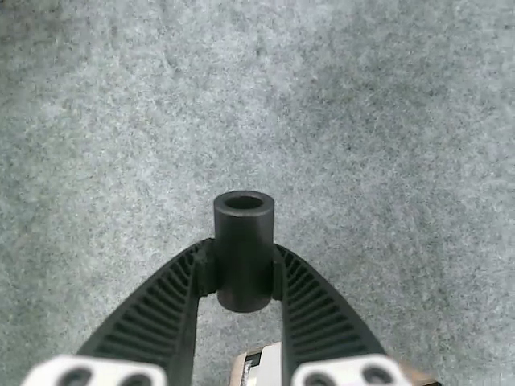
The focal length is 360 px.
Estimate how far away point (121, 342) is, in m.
0.083
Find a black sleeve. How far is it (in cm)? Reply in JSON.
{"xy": [243, 218], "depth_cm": 11.4}
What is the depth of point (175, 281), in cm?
10.8
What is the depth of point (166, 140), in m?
0.237
